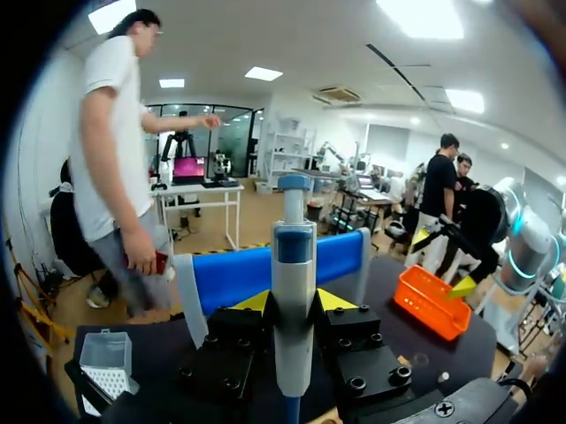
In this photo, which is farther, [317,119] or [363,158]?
[317,119]

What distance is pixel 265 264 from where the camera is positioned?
0.705ft

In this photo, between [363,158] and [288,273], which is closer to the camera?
[288,273]

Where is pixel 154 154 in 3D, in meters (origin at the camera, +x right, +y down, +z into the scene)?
(-3.600, -1.742, 3.744)

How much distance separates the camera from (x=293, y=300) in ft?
0.290

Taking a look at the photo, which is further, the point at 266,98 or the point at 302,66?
the point at 266,98

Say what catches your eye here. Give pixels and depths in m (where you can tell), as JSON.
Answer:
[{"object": "pipette", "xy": [294, 256], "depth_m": 0.086}, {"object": "tip box", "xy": [104, 371]}]

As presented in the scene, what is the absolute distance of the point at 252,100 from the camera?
4.689 m

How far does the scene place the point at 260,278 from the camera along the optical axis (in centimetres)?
21.4

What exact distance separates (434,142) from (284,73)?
419.4 centimetres

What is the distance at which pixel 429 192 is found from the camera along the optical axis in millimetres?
1309

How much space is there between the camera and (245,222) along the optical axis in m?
2.708

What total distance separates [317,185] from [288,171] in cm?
84.2

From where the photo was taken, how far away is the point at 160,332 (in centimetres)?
29.0

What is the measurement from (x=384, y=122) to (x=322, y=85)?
2627 mm

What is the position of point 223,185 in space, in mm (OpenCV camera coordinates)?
(-621, -314, 1620)

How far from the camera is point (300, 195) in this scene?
9.7 cm

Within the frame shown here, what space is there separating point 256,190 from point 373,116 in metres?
3.741
